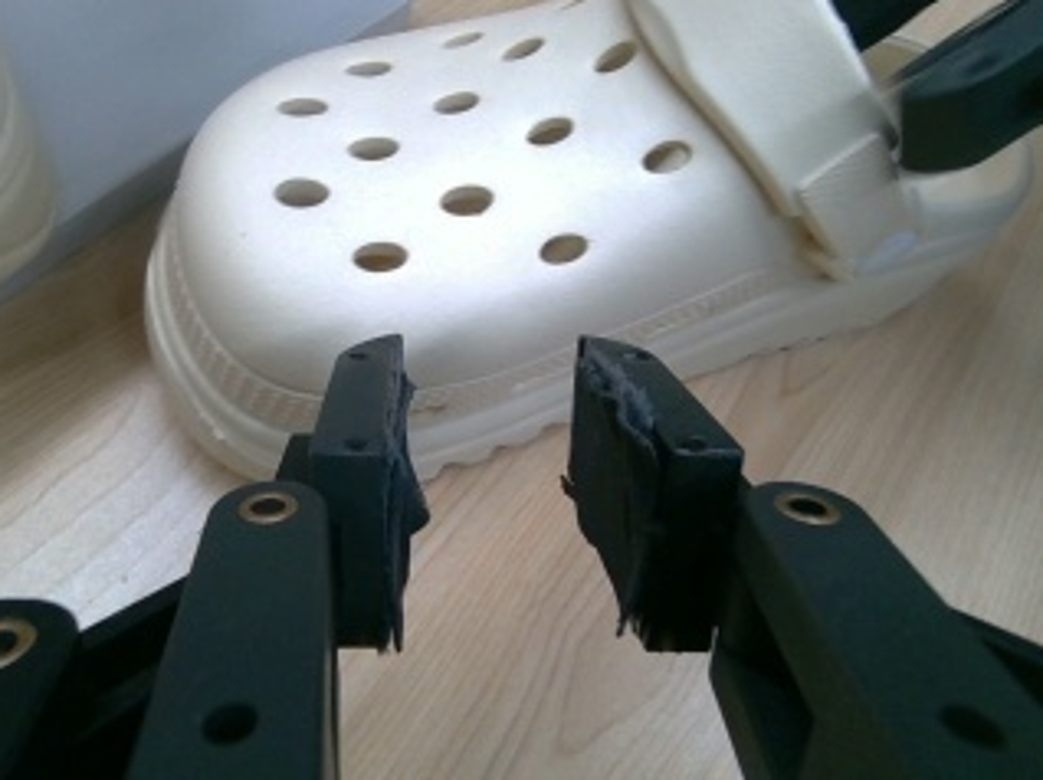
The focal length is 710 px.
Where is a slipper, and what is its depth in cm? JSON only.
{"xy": [595, 165], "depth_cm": 13.9}
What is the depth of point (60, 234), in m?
0.18
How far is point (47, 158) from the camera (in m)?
0.17
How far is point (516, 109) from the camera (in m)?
0.14
